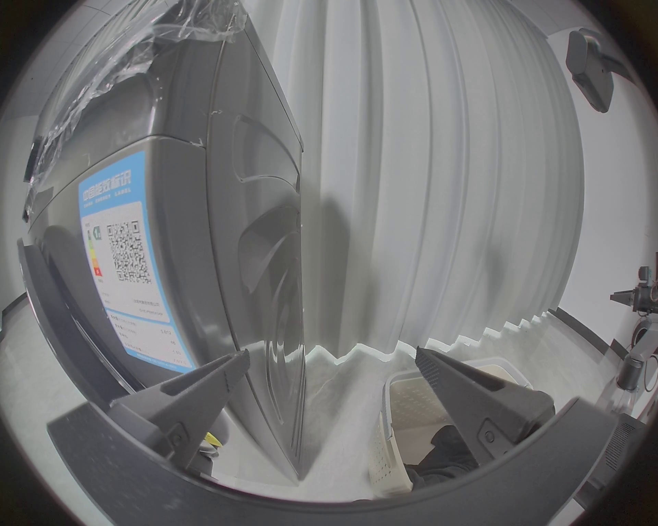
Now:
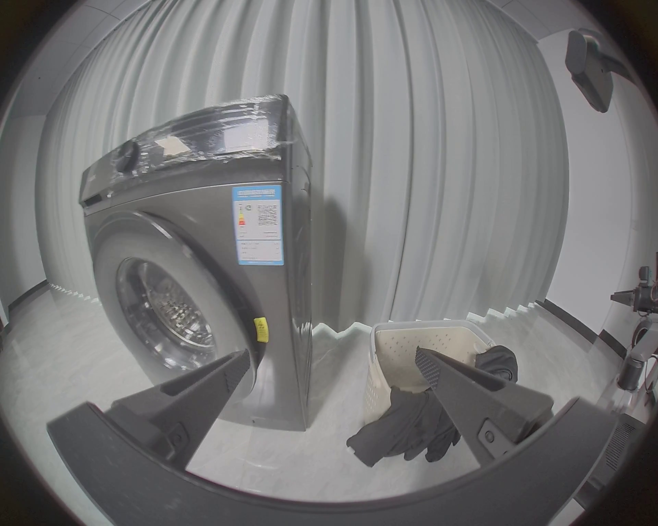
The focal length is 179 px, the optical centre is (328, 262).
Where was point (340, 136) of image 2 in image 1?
[341, 117]
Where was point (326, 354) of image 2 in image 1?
[323, 386]
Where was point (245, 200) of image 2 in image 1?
[92, 212]
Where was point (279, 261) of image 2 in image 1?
[190, 365]
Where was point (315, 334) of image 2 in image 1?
[309, 360]
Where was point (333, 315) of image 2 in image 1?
[332, 337]
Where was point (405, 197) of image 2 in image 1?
[425, 195]
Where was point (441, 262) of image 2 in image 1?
[460, 273]
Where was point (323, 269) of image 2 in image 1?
[319, 284]
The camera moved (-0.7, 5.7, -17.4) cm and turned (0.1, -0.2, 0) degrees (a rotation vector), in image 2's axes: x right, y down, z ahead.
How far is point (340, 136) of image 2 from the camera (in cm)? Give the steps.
Same point in image 1: (341, 117)
Lens distortion: too large to triangulate
Depth by eye ≈ 66.0 cm
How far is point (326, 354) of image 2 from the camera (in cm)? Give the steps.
Same point in image 1: (323, 386)
Lens distortion: too large to triangulate
Depth by eye ≈ 81.7 cm
